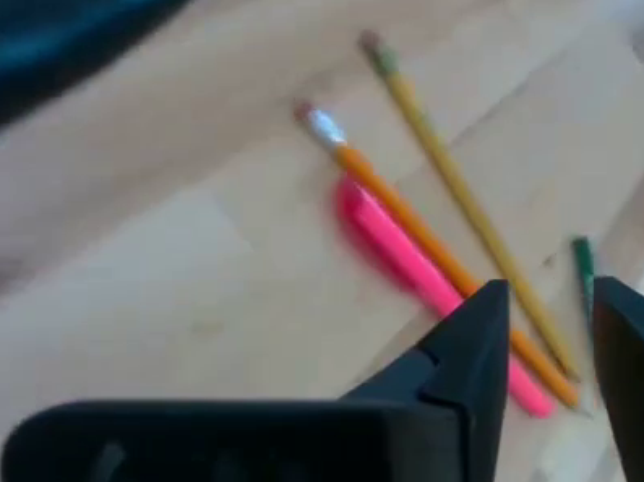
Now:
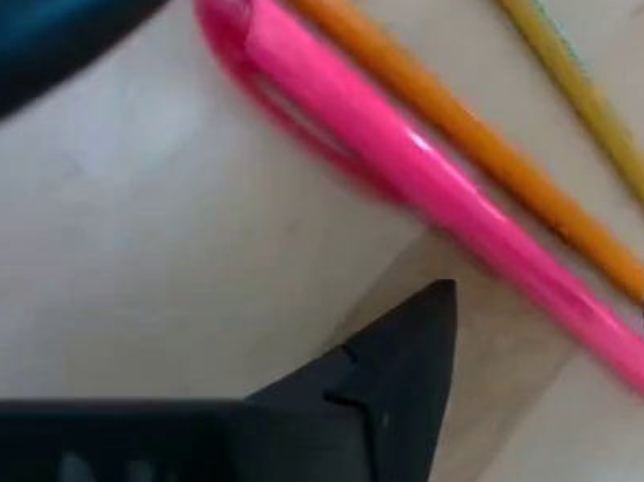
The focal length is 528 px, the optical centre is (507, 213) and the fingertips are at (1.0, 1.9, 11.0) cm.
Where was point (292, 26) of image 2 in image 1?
[375, 204]
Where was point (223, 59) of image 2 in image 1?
[340, 223]
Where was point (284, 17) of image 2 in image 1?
[372, 204]
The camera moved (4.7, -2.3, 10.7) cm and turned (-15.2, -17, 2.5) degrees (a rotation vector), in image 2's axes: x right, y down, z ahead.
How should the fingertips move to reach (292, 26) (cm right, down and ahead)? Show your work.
Match in image 1: (375, 204)
Lens distortion: small
With the camera's turn undone = (375, 204) rotated by (15.2, 17, -2.5) degrees = (530, 64)
Shift in x = 530 - 292 = 238 px
Pixels from centre = 530 - 507 = 23 px
Depth = (focal length * move right - pixels from centre * move ahead) / shift = (528 * 4.7 - 23 * 10.7) / 238 = (2481.6 - 246.1) / 238 = 2235.5 / 238 = 9.4 cm
Right of the camera = (x - centre x) * depth / focal length = (292 - 507) * 9.4 / 528 = -3.8 cm
Down from the camera = (y - centre y) * depth / focal length = (26 - 213) * 9.4 / 528 = -3.3 cm
Offset = (right, down, depth) - fingertips = (-3.8, -3.3, 9.4) - (1.0, 1.9, 11.0) = (-4.8, -5.2, -1.6) cm
Between the fingers? no
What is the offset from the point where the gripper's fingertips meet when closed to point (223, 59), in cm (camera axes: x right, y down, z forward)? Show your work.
Match in image 1: (340, 223)
Lens distortion: small
With the camera's turn undone = (340, 223) rotated by (15.2, 17, -2.5) degrees = (498, 86)
Shift in x = 498 - 223 = 275 px
Pixels from centre = 498 - 507 = -9 px
Depth = (focal length * move right - pixels from centre * move ahead) / shift = (528 * 4.7 - (-9) * 10.7) / 275 = (2481.6 - (-96.3)) / 275 = 2577.9 / 275 = 9.4 cm
Right of the camera = (x - centre x) * depth / focal length = (223 - 507) * 9.4 / 528 = -5.1 cm
Down from the camera = (y - centre y) * depth / focal length = (59 - 213) * 9.4 / 528 = -2.7 cm
Offset = (right, down, depth) - fingertips = (-5.1, -2.7, 9.4) - (1.0, 1.9, 11.0) = (-6.1, -4.6, -1.6) cm
Between the fingers? no
